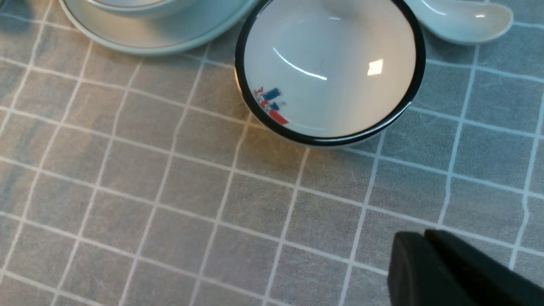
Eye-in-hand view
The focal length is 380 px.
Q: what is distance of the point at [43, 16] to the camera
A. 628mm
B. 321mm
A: B.
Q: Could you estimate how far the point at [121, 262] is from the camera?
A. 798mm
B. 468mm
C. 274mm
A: C.
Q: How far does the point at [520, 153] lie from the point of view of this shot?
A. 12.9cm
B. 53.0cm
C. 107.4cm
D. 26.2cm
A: D.
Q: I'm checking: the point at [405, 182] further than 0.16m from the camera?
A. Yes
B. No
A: A.
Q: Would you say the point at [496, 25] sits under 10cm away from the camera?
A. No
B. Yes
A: A.
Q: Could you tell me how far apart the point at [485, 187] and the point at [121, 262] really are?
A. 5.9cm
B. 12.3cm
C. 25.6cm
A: C.
